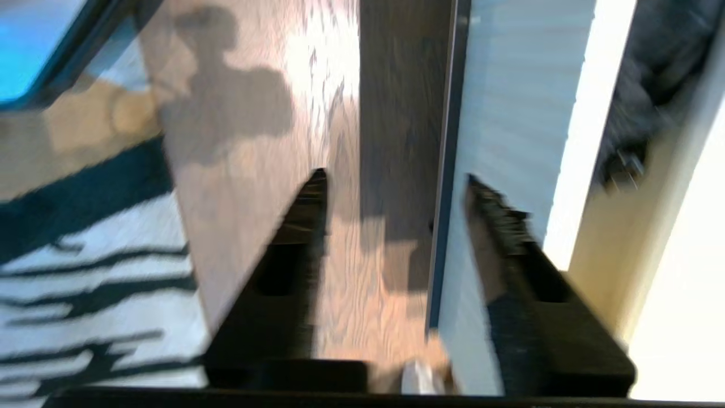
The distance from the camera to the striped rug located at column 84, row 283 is 607 mm.
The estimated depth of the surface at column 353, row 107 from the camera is 592 mm.
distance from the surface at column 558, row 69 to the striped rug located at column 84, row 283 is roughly 736 mm
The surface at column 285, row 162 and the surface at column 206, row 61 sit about 187 mm from each other.
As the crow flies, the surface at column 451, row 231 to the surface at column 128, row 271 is 553 mm.
